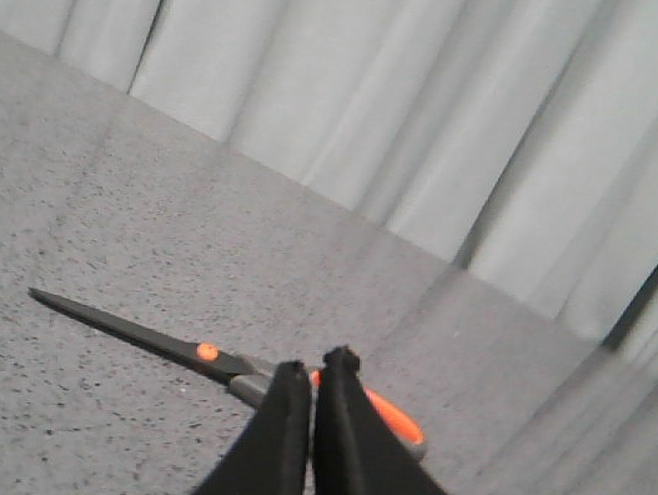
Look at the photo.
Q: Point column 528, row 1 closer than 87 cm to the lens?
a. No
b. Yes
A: b.
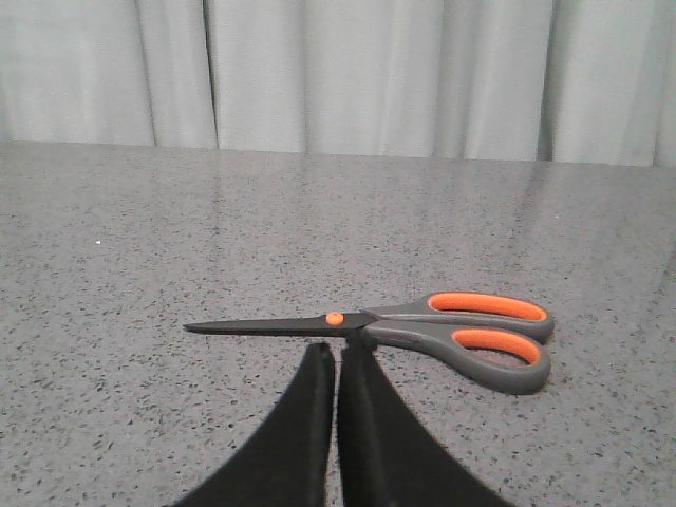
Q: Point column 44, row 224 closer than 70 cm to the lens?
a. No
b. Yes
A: b.
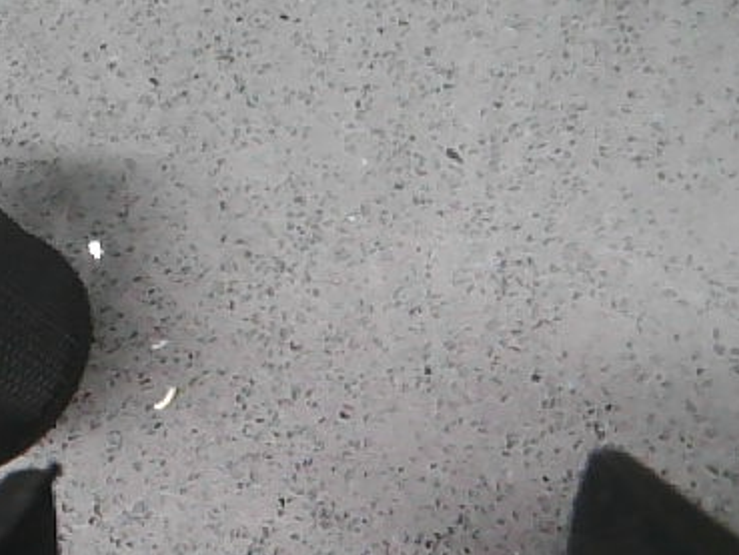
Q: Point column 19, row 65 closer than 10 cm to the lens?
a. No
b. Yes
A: a.
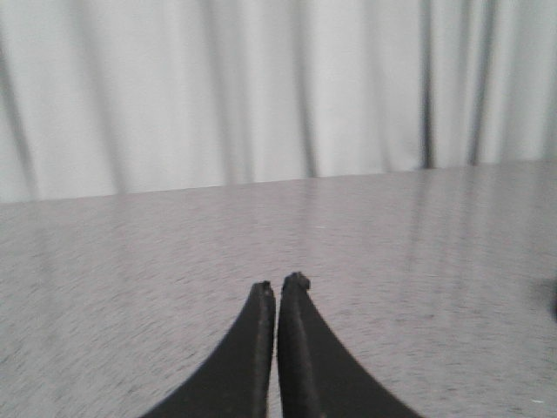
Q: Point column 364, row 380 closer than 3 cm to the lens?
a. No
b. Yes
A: a.
